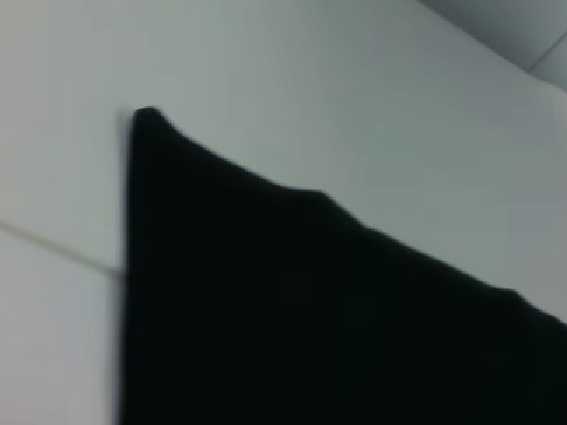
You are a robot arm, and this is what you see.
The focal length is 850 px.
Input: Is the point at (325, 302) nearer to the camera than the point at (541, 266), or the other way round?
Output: point at (325, 302)
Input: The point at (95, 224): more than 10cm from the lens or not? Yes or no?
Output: Yes.
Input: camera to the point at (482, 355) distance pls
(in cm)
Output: 43.2
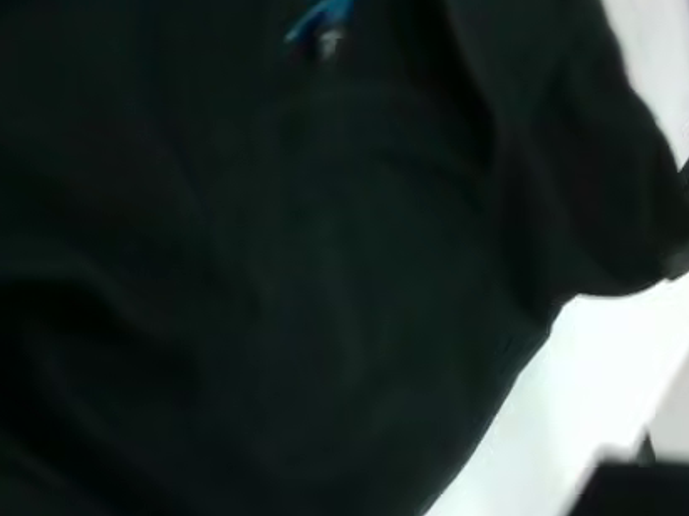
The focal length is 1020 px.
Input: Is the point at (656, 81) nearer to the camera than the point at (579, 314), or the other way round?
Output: point at (579, 314)
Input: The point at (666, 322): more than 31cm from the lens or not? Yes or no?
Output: Yes.
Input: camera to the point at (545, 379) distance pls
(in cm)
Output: 43.6
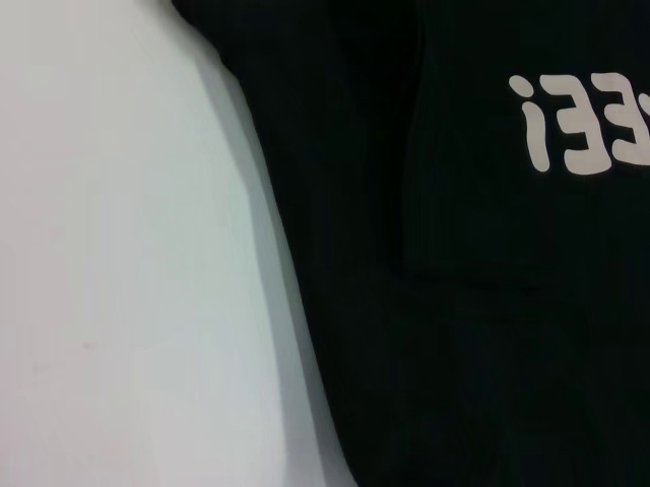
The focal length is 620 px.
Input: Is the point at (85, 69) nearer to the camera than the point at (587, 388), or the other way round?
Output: point at (85, 69)
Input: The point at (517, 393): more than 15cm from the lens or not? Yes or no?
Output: Yes.
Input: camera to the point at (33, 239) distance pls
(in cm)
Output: 18.3
